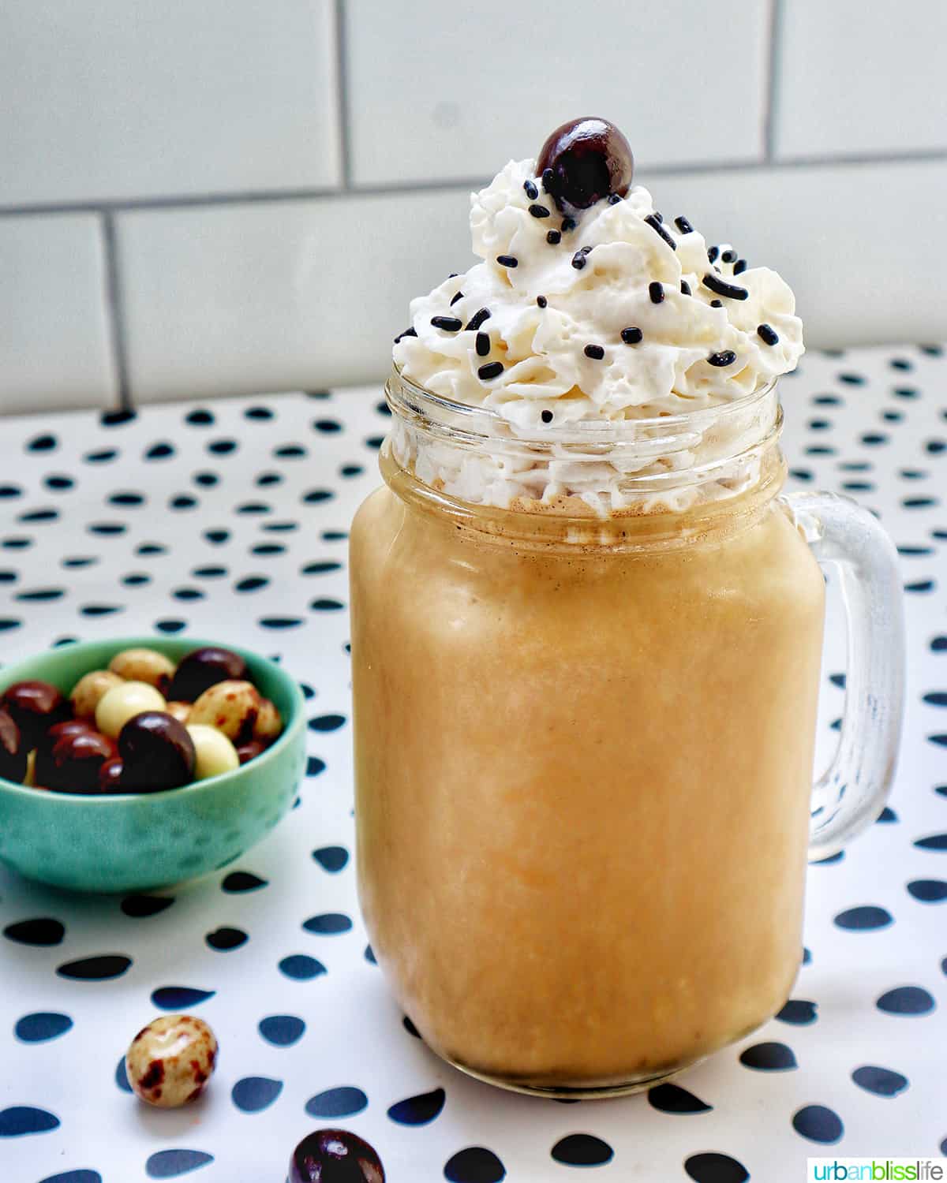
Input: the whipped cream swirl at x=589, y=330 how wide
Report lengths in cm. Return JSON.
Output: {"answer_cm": 6.9}
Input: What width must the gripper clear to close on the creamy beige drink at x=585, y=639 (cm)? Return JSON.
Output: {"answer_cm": 8.1}
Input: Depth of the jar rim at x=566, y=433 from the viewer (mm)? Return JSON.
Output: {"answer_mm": 379}
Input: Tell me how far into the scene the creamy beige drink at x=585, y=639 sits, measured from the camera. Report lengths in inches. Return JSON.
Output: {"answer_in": 15.1}
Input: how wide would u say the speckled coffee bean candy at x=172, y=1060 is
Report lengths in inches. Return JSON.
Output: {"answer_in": 0.6}
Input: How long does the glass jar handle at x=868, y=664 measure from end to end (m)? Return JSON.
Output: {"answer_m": 0.066}
